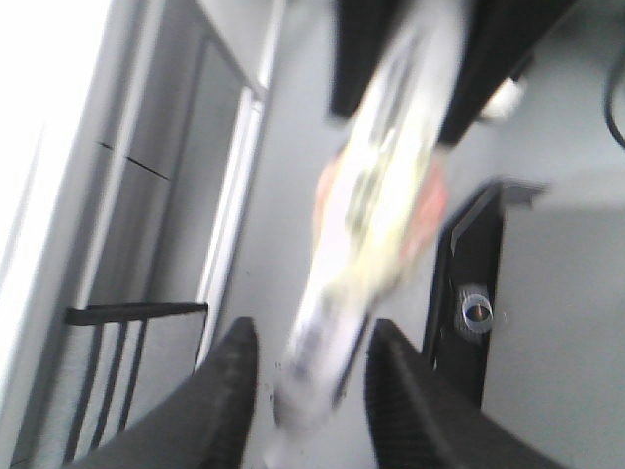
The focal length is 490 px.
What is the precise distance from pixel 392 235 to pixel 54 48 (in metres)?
0.250

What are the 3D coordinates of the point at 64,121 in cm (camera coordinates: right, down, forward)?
(-13.6, -6.2, 26.8)

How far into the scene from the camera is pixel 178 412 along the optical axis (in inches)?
2.96

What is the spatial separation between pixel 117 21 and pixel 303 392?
285 millimetres

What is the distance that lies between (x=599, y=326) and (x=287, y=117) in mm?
759

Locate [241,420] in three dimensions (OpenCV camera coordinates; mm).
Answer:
(-15, 39, 105)

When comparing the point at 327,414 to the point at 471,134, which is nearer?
the point at 327,414

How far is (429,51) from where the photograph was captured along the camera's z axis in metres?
0.080

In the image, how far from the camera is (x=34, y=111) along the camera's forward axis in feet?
0.849

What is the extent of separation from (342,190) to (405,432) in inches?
1.89

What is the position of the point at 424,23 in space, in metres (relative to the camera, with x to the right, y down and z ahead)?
(0.018, -0.034, 0.078)

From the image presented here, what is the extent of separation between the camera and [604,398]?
554 mm

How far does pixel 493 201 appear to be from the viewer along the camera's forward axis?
914 mm

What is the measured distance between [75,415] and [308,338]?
1.184 feet

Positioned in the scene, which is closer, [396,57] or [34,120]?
[396,57]

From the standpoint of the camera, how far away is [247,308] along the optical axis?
106.0cm

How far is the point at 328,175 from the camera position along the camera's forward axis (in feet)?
0.321

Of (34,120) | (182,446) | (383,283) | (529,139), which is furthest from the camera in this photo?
(529,139)

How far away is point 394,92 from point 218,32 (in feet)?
1.561

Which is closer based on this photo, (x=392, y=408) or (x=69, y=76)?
(x=392, y=408)

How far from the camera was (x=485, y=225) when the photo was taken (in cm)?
90.7

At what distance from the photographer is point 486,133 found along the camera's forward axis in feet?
3.406

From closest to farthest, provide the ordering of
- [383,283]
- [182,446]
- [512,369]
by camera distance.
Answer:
[182,446] → [383,283] → [512,369]
